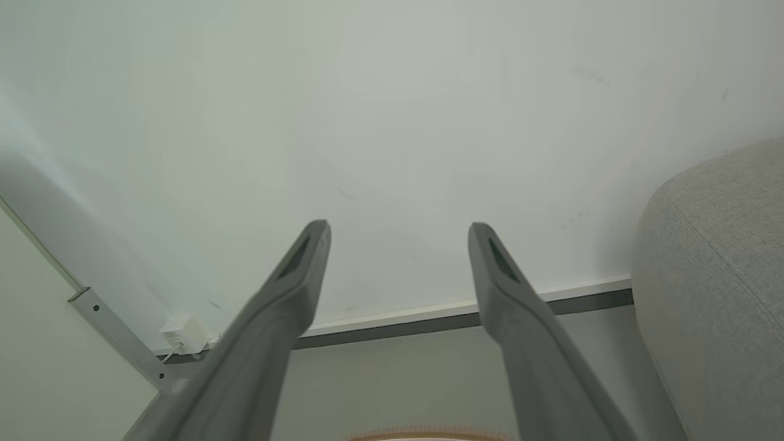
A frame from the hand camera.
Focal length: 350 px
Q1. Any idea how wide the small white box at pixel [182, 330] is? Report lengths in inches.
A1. 3.7 in.

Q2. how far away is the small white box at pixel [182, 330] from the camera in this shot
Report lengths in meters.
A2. 0.886 m.

